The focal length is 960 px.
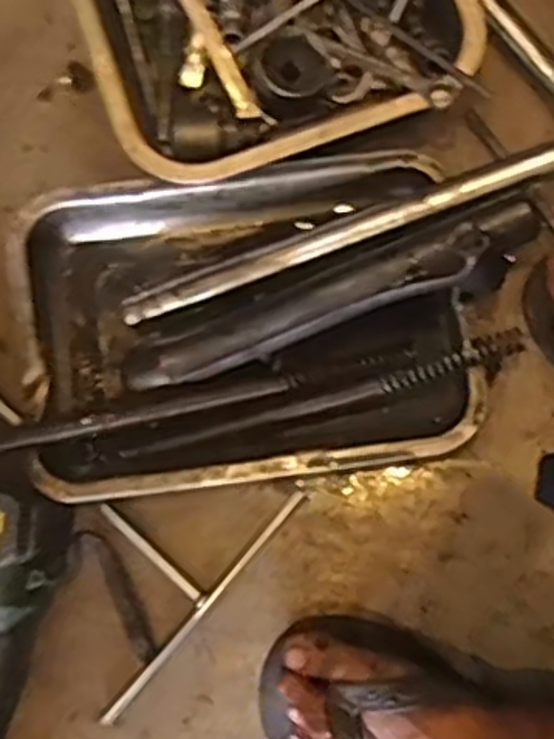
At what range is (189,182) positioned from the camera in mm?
661

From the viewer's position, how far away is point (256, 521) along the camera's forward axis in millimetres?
689

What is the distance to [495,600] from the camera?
2.170 feet

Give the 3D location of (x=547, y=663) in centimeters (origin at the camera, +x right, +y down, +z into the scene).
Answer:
(18.4, 19.9, 64.6)

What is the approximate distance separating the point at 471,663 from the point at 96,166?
0.47 meters

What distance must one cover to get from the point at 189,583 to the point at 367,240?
0.27 meters

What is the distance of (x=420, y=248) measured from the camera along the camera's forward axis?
636 millimetres

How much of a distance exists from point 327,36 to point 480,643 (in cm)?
46.1

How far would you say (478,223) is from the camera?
0.62 meters

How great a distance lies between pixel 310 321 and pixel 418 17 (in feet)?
0.83

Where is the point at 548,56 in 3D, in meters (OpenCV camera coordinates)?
(0.209, -0.241, 0.708)

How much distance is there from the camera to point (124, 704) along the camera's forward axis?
2.248 feet

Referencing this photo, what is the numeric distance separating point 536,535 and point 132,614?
0.29 meters

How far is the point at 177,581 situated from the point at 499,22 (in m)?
0.47

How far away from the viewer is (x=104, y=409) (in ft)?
2.31

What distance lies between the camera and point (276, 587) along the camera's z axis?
0.68 meters

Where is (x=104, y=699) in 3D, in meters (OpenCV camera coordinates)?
(-0.116, 0.225, 0.688)

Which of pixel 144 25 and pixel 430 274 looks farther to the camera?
pixel 144 25

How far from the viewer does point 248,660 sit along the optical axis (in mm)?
679

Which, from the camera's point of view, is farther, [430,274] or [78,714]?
[78,714]
